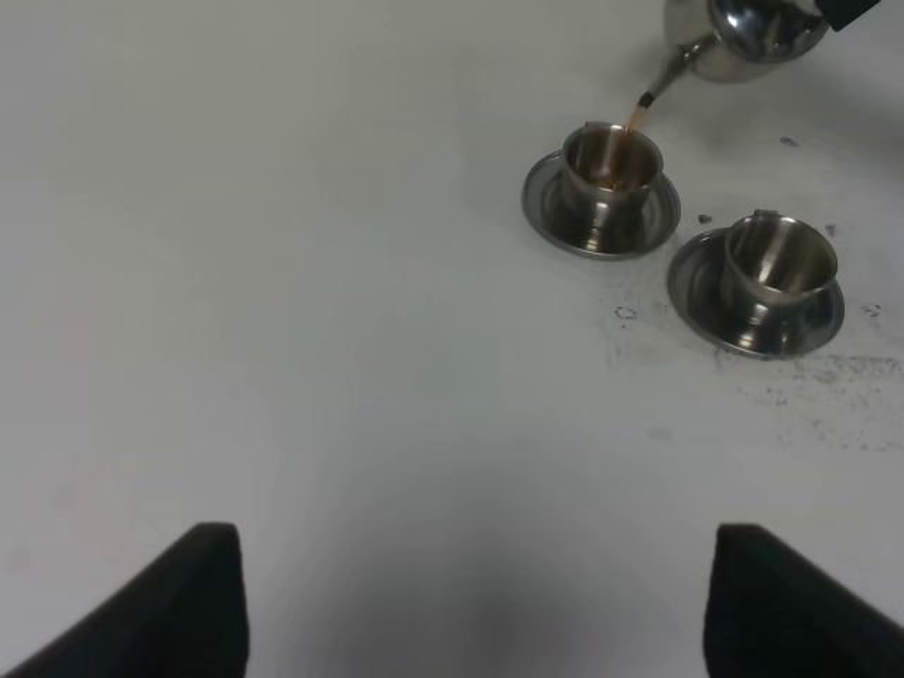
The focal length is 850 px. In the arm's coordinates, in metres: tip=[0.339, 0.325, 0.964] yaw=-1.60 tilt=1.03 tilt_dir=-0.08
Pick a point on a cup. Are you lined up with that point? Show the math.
Cup: at (780, 260)
Spot straight below the gripper: below the image
Error right in the image ≈ 0.189 m
Error up in the image ≈ 0.259 m
Image right, in the arm's axes = (cos(yaw), sin(yaw)) = (cos(-1.60), sin(-1.60)) = (-0.029, -1.000)
Image up, in the arm's axes = (-sin(yaw), cos(yaw)) = (1.000, -0.029)
Move = error right × image right + error up × image up = 0.189 × (-0.029, -1.000) + 0.259 × (1.000, -0.029) = (0.254, -0.197) m
New position = tip + move = (0.339, 0.325) + (0.254, -0.197) = (0.593, 0.128) m
Distance to move = √(0.254² + (-0.197)²) = 0.321 m
Lined up (within 0.02 m)? 0.321 ≥ 0.02, so no
